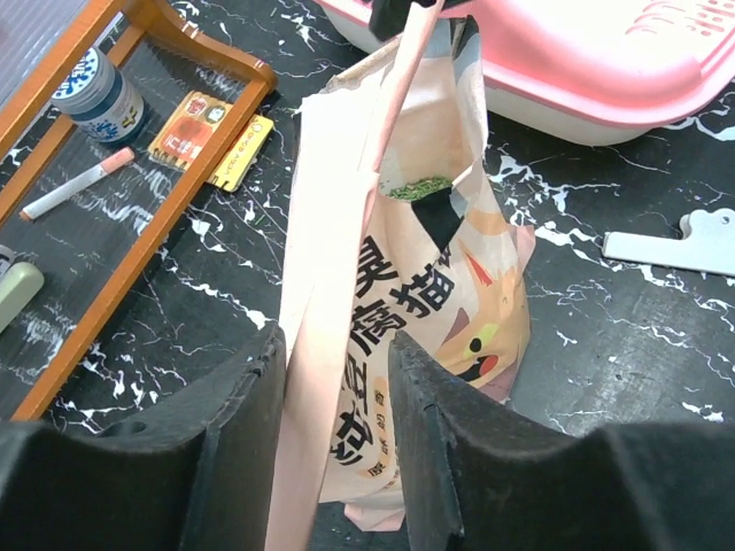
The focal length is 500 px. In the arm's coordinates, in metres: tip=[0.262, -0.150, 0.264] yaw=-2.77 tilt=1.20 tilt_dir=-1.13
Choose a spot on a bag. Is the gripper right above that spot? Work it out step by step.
Bag: pixel (411, 266)
Going straight down, the gripper lands at: (335, 339)
Gap right in the image ≈ 0.021 m
Gap up in the image ≈ 0.041 m
Image right, in the arm's axes = (cos(yaw), sin(yaw)) = (cos(-2.77), sin(-2.77)) = (-0.932, -0.363)
Image up, in the arm's axes = (-sin(yaw), cos(yaw)) = (0.363, -0.932)
Move = gap right · image right + gap up · image up = 0.021 · (-0.932, -0.363) + 0.041 · (0.363, -0.932) = (-0.005, -0.046) m
New position = tip + move = (0.262, -0.150) + (-0.005, -0.046) = (0.257, -0.196) m
Length of the move = √((-0.005)² + (-0.046)²) = 0.046 m
Lined up (within 0.02 m)? 0.046 ≥ 0.02, so no
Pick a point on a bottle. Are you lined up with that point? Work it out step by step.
Bottle: pixel (100, 100)
Going straight down, the gripper lands at: (335, 339)
Gap right in the image ≈ -0.249 m
Gap up in the image ≈ 0.258 m
Image right, in the arm's axes = (cos(yaw), sin(yaw)) = (cos(-2.77), sin(-2.77)) = (-0.932, -0.363)
Image up, in the arm's axes = (-sin(yaw), cos(yaw)) = (0.363, -0.932)
Move = gap right · image right + gap up · image up = -0.249 · (-0.932, -0.363) + 0.258 · (0.363, -0.932) = (0.326, -0.150) m
New position = tip + move = (0.262, -0.150) + (0.326, -0.150) = (0.588, -0.300) m
Length of the move = √(0.326² + (-0.150)²) = 0.359 m
Lined up (within 0.02 m)? 0.359 ≥ 0.02, so no
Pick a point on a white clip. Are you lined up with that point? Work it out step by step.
White clip: pixel (712, 251)
Going straight down, the gripper lands at: (335, 339)
Gap right in the image ≈ 0.236 m
Gap up in the image ≈ 0.104 m
Image right, in the arm's axes = (cos(yaw), sin(yaw)) = (cos(-2.77), sin(-2.77)) = (-0.932, -0.363)
Image up, in the arm's axes = (-sin(yaw), cos(yaw)) = (0.363, -0.932)
Move = gap right · image right + gap up · image up = 0.236 · (-0.932, -0.363) + 0.104 · (0.363, -0.932) = (-0.182, -0.183) m
New position = tip + move = (0.262, -0.150) + (-0.182, -0.183) = (0.080, -0.333) m
Length of the move = √((-0.182)² + (-0.183)²) = 0.258 m
Lined up (within 0.02 m)? 0.258 ≥ 0.02, so no
